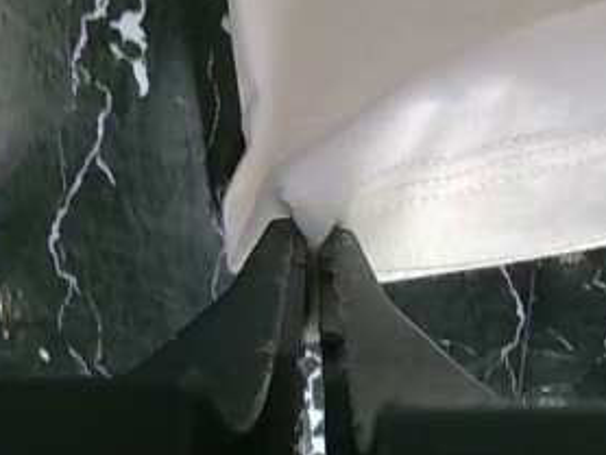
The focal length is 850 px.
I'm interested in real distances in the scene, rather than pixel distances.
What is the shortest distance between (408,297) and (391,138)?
0.061 metres

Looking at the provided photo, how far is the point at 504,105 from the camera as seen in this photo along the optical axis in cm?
16.7

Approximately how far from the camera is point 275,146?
0.280m

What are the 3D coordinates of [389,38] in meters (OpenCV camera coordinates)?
(0.028, -0.062, 0.271)

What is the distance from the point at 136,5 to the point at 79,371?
13.2 centimetres

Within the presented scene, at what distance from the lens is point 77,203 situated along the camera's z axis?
0.282 meters

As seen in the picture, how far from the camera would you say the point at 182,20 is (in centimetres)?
26.1

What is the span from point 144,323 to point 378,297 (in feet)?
0.697

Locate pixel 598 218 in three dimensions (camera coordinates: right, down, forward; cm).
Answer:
(6.0, -0.2, 17.3)

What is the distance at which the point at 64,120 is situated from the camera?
0.269 meters

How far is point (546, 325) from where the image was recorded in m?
0.333

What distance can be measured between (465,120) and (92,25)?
5.49 inches

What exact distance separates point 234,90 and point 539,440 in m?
0.240

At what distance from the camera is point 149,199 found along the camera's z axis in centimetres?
28.5

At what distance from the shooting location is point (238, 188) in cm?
28.6

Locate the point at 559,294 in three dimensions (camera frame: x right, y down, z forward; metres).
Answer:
(0.098, 0.025, 0.327)

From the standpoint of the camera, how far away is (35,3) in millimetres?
252

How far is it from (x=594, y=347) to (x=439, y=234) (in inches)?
7.54
